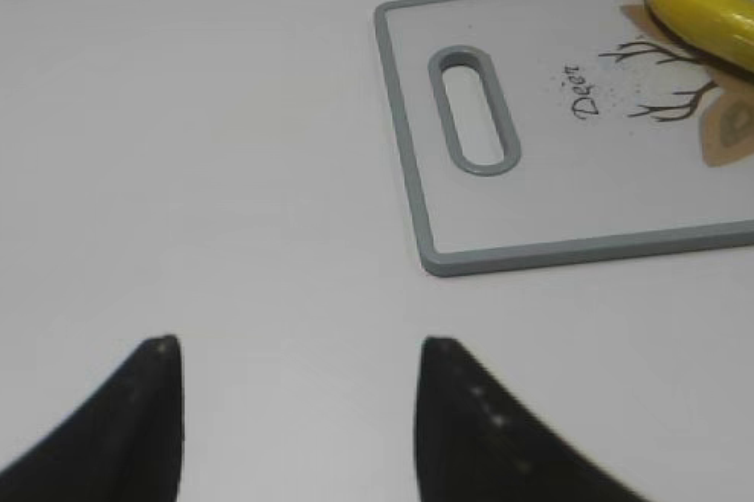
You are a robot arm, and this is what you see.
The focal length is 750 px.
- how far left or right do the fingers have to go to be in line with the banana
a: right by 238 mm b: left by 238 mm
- a
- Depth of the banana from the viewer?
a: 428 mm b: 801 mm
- a
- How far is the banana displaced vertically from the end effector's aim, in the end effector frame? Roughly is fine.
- up by 16 mm
